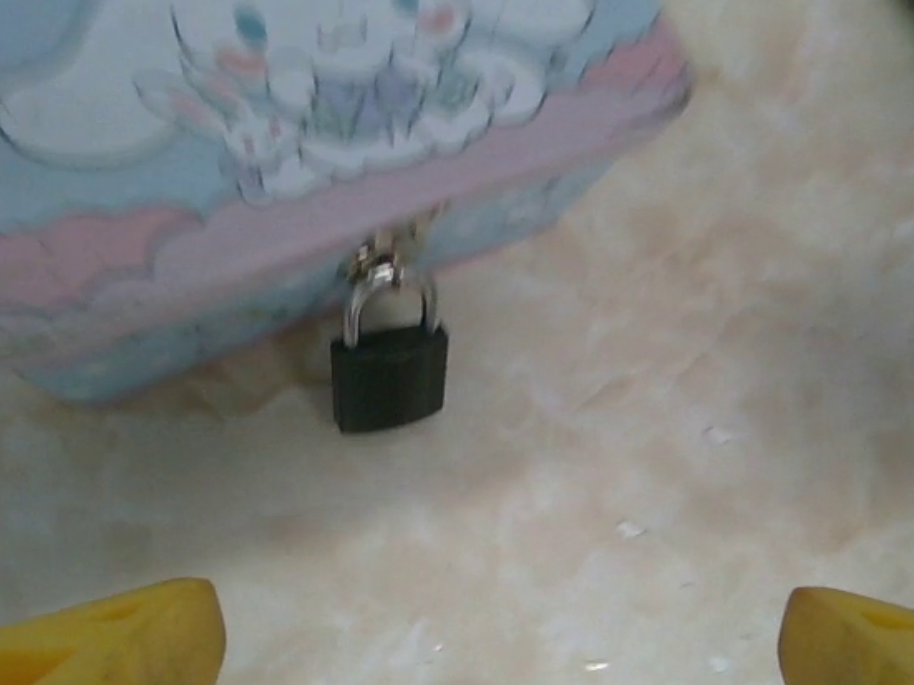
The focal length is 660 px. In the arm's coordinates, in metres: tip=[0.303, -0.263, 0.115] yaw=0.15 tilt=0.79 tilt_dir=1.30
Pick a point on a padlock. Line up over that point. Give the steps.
Padlock: at (388, 374)
Going straight down, the gripper lands at: (364, 581)
Offset right in the picture ≈ -0.001 m
Offset up in the picture ≈ 0.055 m
Picture right, in the arm's axes = (cos(yaw), sin(yaw)) = (cos(0.15), sin(0.15)) = (0.989, 0.149)
Picture up, in the arm's axes = (-sin(yaw), cos(yaw)) = (-0.149, 0.989)
Move = offset right * picture right + offset up * picture up = -0.001 * (0.989, 0.149) + 0.055 * (-0.149, 0.989) = (-0.009, 0.054) m
Goal = tip + move = (0.303, -0.263) + (-0.009, 0.054) = (0.294, -0.209) m
Distance to move = sqrt((-0.009)^2 + 0.054^2) = 0.055 m
Already lined up (within 0.02 m)? 0.055 >= 0.02, so no
